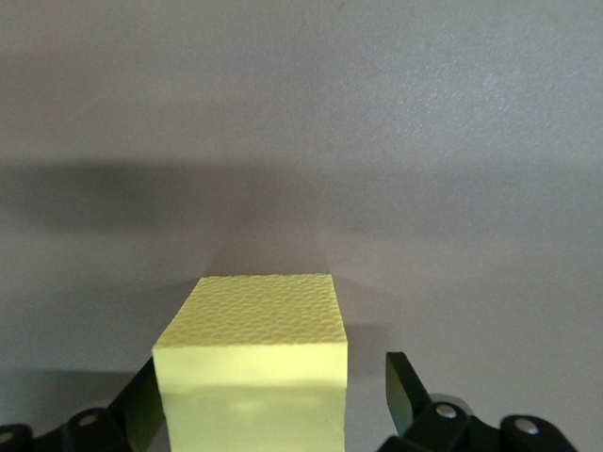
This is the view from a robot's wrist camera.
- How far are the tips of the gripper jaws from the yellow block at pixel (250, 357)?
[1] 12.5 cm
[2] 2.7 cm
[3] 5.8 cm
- 3
